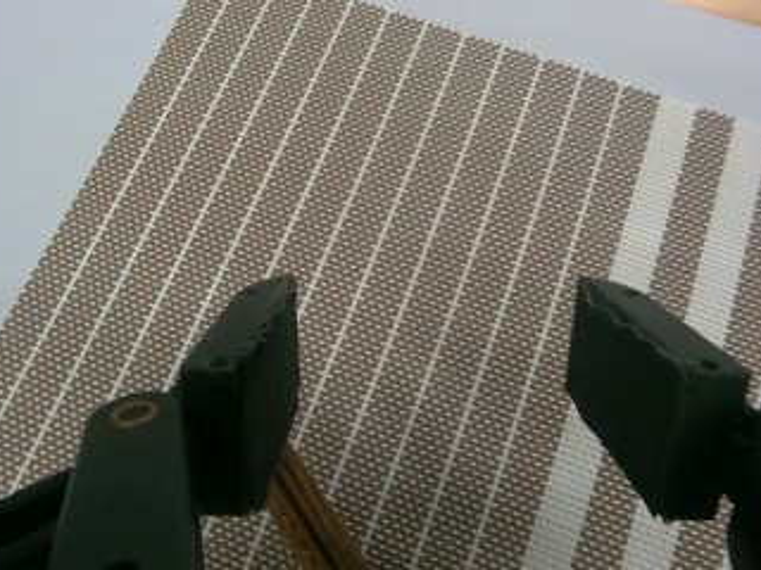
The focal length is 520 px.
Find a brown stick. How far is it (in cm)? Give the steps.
Position in the image: (315, 530)
Opposite edges: (284, 535), (330, 505)
Size in pixels = √((330 - 284)² + (535 - 505)²) = 55 px
Physical size ≈ 1.1 cm
Distance = focal length · physical size / size in pixels = 520 · 1.1 / 55 = 10.4 cm
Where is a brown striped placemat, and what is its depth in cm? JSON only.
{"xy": [353, 148], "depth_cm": 15.3}
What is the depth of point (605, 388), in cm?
8.5
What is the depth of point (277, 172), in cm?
15.2
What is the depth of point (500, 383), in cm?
13.7
